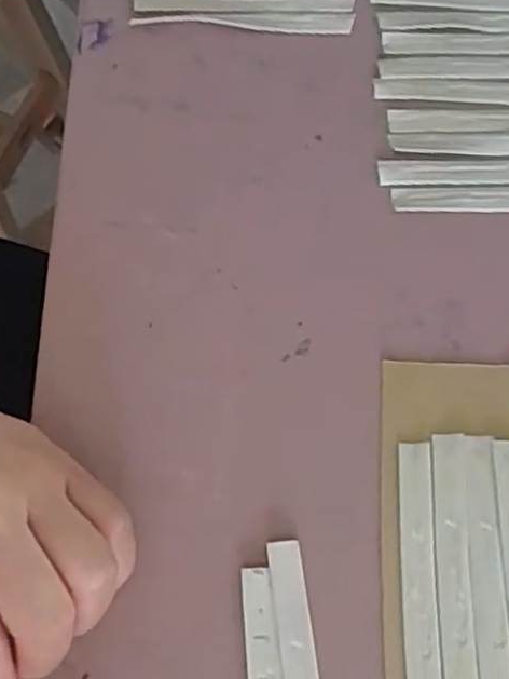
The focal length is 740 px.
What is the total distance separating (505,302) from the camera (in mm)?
335

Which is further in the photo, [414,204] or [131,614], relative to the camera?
[414,204]

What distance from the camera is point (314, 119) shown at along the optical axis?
0.366 meters

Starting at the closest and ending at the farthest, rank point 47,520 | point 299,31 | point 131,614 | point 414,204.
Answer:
point 47,520 → point 131,614 → point 414,204 → point 299,31

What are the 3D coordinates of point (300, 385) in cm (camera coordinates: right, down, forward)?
(1.9, 2.0, 31.4)

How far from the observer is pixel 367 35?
0.390 meters

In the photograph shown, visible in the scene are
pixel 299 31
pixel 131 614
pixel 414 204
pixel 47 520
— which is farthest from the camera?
pixel 299 31

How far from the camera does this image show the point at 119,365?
0.311m

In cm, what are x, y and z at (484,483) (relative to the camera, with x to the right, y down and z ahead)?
(9.3, 5.8, 30.1)

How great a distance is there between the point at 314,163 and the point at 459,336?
0.352 ft

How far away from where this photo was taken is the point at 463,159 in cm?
36.2

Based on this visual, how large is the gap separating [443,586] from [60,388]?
170 millimetres

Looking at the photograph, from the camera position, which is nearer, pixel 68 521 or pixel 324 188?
pixel 68 521

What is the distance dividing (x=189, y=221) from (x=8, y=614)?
187 millimetres

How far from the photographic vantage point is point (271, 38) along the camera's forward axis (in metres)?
0.387

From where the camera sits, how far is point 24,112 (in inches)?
40.05

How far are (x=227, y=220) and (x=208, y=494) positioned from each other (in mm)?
127

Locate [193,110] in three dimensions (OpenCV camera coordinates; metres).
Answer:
(-0.030, -0.111, 0.363)

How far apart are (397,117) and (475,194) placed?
0.181ft

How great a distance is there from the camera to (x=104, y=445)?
0.296m

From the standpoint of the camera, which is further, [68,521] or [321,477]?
[321,477]

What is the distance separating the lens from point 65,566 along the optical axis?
23.7cm

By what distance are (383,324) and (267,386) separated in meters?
0.059
